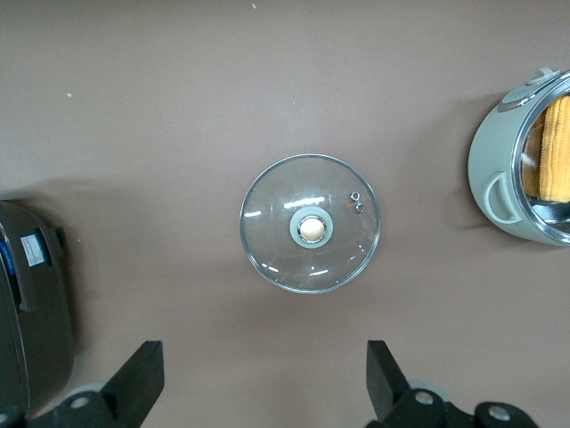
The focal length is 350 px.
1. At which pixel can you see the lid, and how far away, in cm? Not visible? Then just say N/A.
(310, 223), 56 cm
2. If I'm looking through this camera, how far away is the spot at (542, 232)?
46 cm
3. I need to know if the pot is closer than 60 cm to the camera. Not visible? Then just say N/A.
yes
